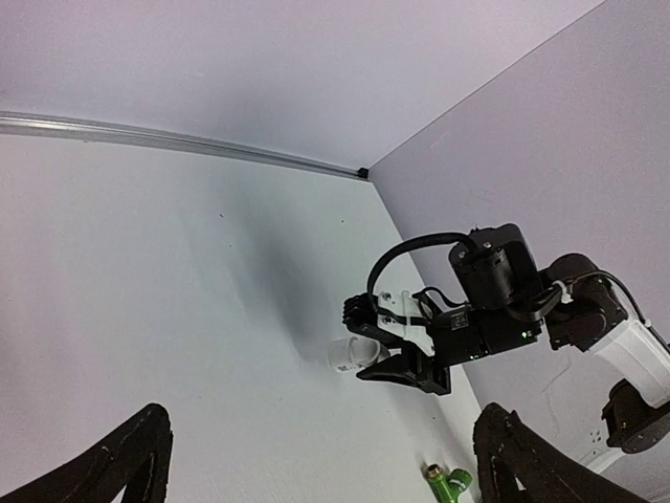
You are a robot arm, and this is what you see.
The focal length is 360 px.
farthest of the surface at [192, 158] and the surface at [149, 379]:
The surface at [192, 158]
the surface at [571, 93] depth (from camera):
56.8 centimeters
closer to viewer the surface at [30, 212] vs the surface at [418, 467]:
The surface at [30, 212]
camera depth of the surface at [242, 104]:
47.6 centimeters
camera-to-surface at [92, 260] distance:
28.1 centimeters
